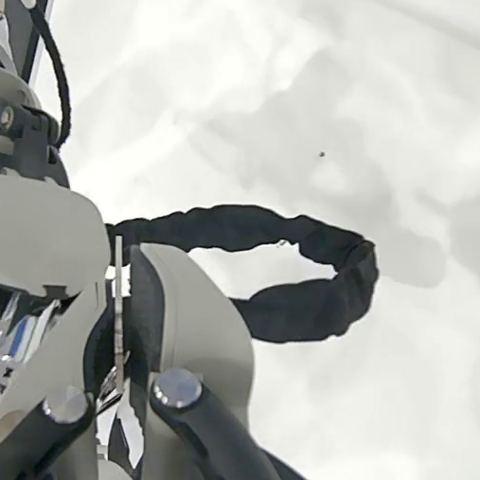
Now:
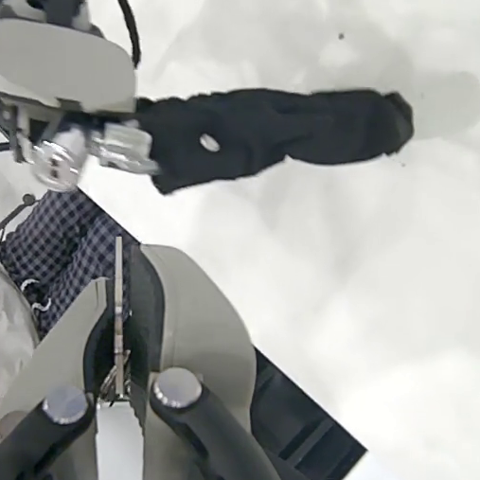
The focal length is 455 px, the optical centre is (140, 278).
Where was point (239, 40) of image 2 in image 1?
[231, 136]
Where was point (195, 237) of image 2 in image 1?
hidden
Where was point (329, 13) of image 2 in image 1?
[316, 133]
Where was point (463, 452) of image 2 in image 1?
out of view
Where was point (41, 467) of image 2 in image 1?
on the gripper
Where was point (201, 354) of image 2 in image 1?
moved
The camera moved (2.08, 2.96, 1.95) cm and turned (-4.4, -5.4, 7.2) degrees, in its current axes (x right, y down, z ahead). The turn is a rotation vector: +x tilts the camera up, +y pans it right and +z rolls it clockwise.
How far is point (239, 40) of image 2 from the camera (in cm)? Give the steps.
Same point in image 1: (231, 136)
Lens distortion: too large to triangulate
Estimated depth ≈ 40.0 cm
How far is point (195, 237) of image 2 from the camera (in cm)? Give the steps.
Same point in image 1: hidden, so can't triangulate
Estimated depth ≈ 51.2 cm
